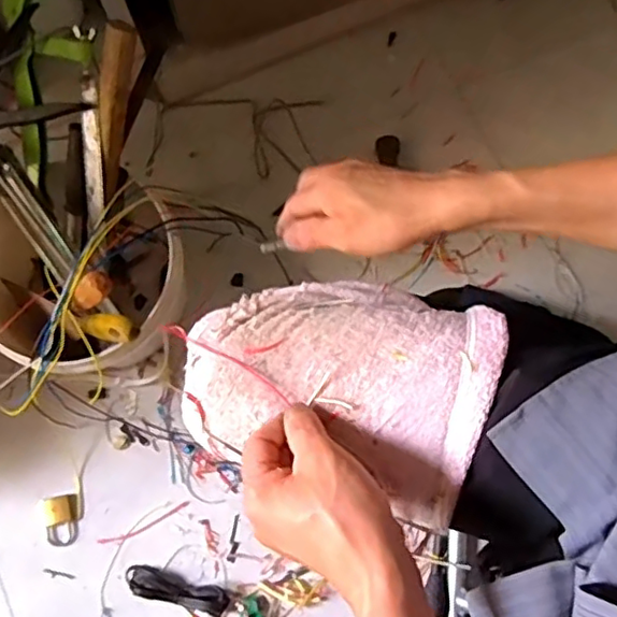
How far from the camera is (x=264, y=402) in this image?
0.465 metres

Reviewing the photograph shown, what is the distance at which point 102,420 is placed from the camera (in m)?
0.807

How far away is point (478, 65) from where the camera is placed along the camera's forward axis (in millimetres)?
899

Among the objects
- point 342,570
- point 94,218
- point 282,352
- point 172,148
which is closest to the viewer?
point 342,570

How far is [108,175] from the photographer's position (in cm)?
68.3

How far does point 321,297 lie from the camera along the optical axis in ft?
1.687

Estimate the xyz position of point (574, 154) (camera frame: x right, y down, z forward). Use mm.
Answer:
(364, -211, 889)

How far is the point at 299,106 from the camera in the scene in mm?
886

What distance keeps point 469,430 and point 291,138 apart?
1.870 feet

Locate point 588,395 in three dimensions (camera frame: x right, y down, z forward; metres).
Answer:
(0.175, 0.054, 0.406)

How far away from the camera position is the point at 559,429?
40.5cm

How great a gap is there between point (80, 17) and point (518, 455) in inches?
29.27

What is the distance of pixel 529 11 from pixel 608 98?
0.166 metres

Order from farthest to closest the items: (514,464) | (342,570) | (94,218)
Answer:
(94,218), (514,464), (342,570)

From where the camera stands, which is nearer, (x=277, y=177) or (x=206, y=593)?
(x=206, y=593)

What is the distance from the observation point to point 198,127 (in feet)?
2.911

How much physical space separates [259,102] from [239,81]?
0.039m

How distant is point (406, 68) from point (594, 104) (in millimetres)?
263

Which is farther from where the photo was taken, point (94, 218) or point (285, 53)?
point (285, 53)

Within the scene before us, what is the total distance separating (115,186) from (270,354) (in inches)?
12.88

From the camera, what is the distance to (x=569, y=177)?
1.365 ft

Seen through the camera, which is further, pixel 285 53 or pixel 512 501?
pixel 285 53

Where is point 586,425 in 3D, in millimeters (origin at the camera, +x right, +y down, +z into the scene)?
(172, 72, 402)
